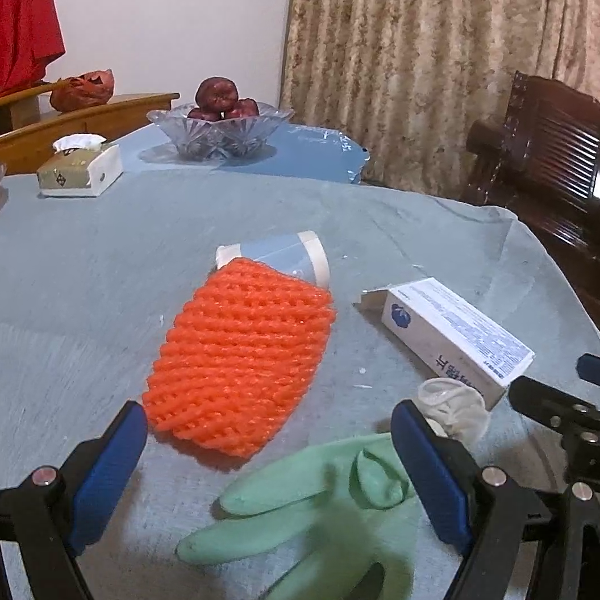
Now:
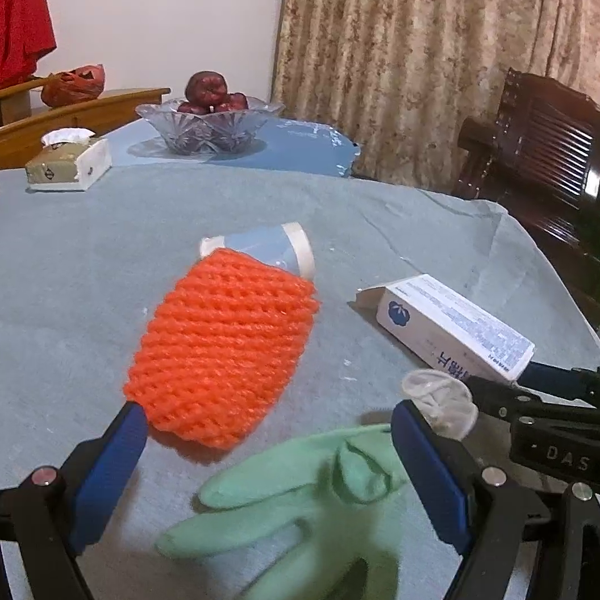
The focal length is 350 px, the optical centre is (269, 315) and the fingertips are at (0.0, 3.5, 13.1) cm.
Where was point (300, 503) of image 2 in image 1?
[318, 509]
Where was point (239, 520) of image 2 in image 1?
[258, 526]
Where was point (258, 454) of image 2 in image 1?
[277, 462]
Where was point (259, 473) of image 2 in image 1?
[278, 480]
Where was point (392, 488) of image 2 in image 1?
[408, 494]
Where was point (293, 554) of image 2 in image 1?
[310, 559]
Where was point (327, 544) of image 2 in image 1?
[344, 549]
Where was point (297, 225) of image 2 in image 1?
[312, 234]
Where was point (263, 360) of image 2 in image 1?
[282, 369]
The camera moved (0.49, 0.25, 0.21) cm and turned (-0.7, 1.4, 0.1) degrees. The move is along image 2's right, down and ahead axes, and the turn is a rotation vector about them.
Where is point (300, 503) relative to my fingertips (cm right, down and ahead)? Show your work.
In image 1: (318, 509)
Lens distortion: too large to triangulate
Depth ≈ 13.4 cm
Right of the camera ≈ 1.3 cm
Down from the camera ≈ 8.0 cm
Offset = (right, down, depth) - fingertips = (1.3, 8.0, 13.4) - (0.0, 3.5, 13.1) = (1.3, 4.5, 0.3) cm
Would closing now pinch that exact spot? no
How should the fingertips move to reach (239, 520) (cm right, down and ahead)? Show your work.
In image 1: (258, 526)
Lens distortion: too large to triangulate
Depth ≈ 12.8 cm
Right of the camera ≈ -1.3 cm
Down from the camera ≈ 8.6 cm
Offset = (right, down, depth) - fingertips = (-1.3, 8.6, 12.8) - (0.0, 3.5, 13.1) = (-1.3, 5.1, -0.3) cm
Would closing now pinch that exact spot? no
